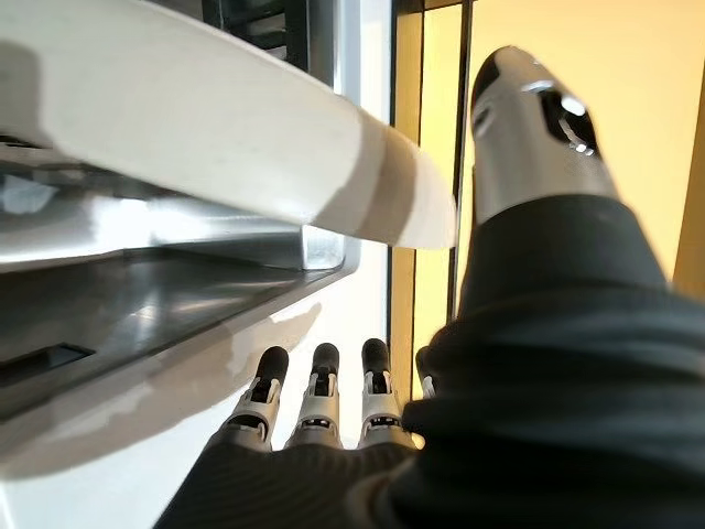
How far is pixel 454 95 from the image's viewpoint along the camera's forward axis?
311 millimetres

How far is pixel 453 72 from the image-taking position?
0.308 metres

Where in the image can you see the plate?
(220, 120)

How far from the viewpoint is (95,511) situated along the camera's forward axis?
0.095 metres

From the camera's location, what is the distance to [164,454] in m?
0.115

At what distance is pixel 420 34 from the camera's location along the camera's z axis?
0.303 meters
